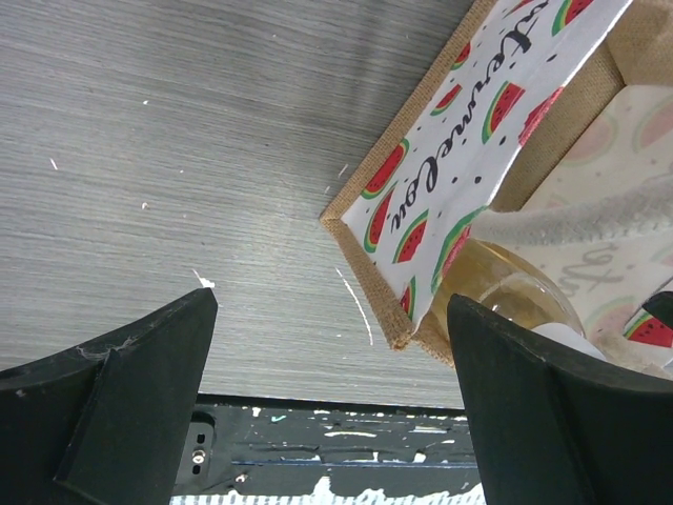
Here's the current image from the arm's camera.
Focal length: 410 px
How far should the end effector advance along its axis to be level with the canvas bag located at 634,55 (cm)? The canvas bag located at 634,55 is 18.5 cm ahead.
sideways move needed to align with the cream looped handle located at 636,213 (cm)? Probably 6.4 cm right.
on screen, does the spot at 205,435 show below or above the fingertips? In the 2D image, the spot at 205,435 is below the fingertips.
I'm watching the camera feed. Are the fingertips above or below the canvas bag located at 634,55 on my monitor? The fingertips appear below the canvas bag located at 634,55 in the photo.
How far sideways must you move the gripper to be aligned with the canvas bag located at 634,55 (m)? 0.193 m right, roughly.
